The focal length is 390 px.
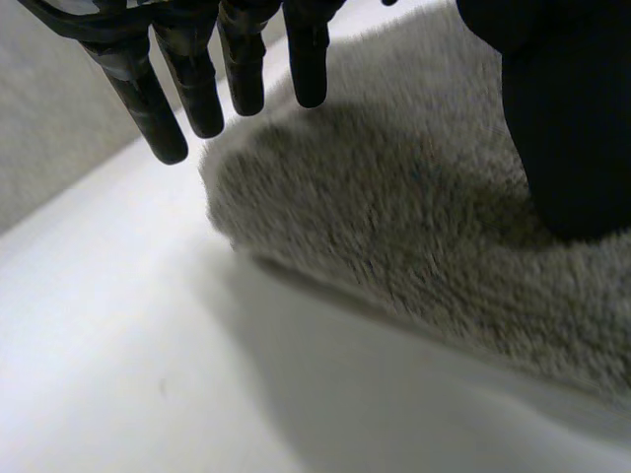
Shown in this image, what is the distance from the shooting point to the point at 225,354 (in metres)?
0.171

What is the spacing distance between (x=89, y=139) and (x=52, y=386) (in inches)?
18.65

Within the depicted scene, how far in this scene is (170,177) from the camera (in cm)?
37.1

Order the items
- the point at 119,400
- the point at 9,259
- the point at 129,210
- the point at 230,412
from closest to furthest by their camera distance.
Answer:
the point at 230,412, the point at 119,400, the point at 129,210, the point at 9,259

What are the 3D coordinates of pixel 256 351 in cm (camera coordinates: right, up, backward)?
(-2.6, -4.8, -16.6)

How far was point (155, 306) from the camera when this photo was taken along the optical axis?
0.708ft

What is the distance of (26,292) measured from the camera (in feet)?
1.053

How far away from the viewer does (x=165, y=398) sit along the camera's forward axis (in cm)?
16.5

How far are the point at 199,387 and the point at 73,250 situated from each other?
0.833ft

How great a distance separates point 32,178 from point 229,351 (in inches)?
21.00

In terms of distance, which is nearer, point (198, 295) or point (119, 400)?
point (119, 400)

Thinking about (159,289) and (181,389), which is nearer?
(181,389)

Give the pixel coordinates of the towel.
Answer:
[414,227]

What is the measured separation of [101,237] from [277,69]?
324mm

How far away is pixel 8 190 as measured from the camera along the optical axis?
529 mm

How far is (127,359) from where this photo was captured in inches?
7.58

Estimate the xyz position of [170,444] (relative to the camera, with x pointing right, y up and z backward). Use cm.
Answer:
(-5.6, -7.9, -14.8)

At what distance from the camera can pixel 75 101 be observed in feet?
1.784
